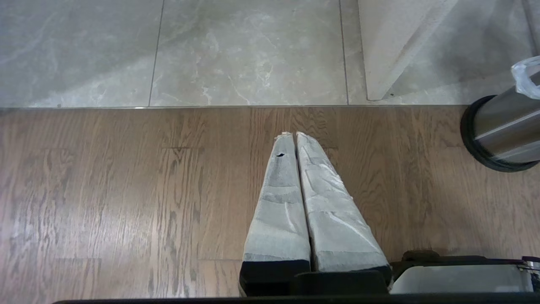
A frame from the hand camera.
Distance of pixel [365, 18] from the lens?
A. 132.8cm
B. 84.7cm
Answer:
B. 84.7cm
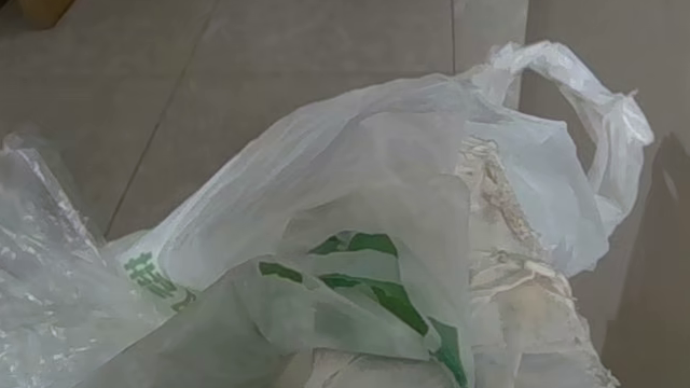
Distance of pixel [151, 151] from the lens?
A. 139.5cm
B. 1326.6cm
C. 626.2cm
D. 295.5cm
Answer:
A. 139.5cm
